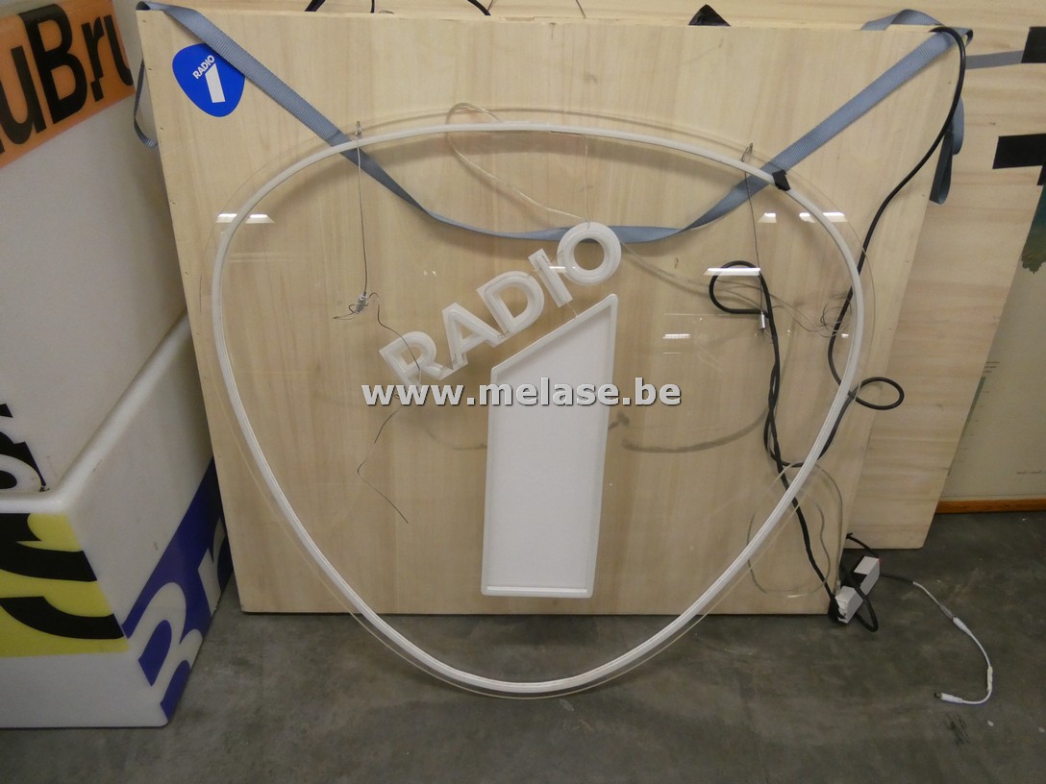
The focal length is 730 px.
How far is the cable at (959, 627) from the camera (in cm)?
137.8
